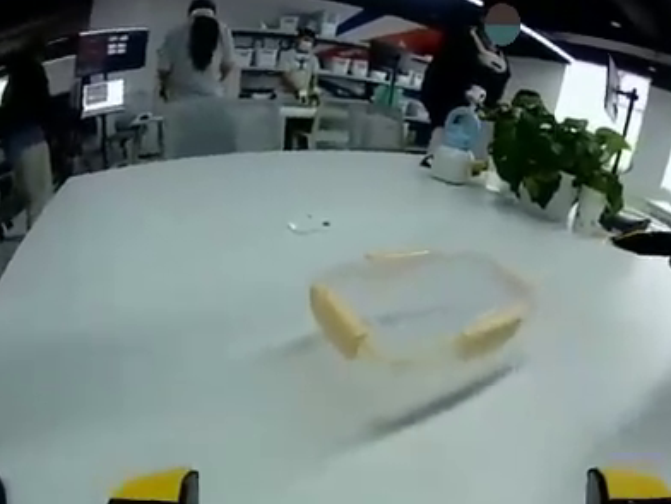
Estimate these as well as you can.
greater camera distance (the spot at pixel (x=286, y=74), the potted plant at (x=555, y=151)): the spot at pixel (x=286, y=74)
